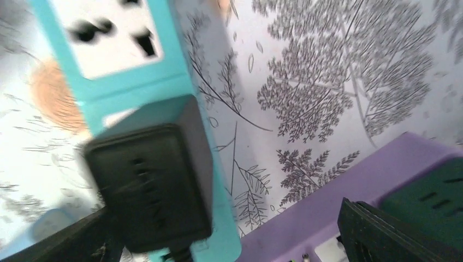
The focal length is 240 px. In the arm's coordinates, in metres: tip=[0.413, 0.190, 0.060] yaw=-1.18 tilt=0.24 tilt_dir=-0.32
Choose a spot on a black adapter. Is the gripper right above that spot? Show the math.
Black adapter: at (148, 156)
Where the gripper would land: (225, 166)
Offset right in the picture ≈ -0.025 m
Offset up in the picture ≈ 0.039 m
Picture right, in the arm's axes = (cos(yaw), sin(yaw)) = (cos(-1.18), sin(-1.18)) = (0.381, -0.925)
Picture up, in the arm's axes = (-sin(yaw), cos(yaw)) = (0.925, 0.381)
Move = offset right × picture right + offset up × picture up = -0.025 × (0.381, -0.925) + 0.039 × (0.925, 0.381) = (0.027, 0.038) m
New position = tip + move = (0.413, 0.190) + (0.027, 0.038) = (0.440, 0.228) m
Length of the move = √(0.027² + 0.038²) = 0.047 m
Lined up (within 0.02 m)? 0.047 ≥ 0.02, so no
